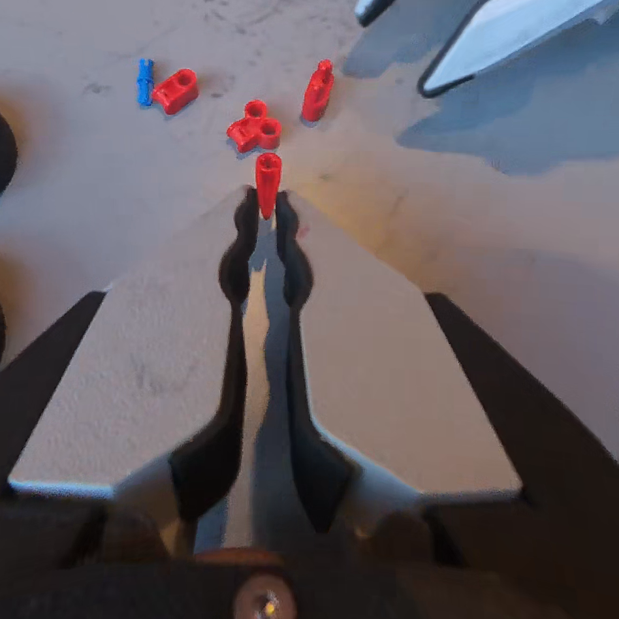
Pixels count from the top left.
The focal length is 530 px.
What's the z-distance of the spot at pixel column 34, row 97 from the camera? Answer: ~0.164 metres.
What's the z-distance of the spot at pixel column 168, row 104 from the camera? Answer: ~0.161 metres.
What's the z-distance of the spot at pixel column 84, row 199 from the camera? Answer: ~0.159 metres.
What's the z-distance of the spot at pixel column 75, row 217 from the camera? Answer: ~0.158 metres.
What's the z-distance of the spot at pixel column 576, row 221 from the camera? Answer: ~0.176 metres.
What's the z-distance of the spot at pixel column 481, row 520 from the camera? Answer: ~0.067 metres.
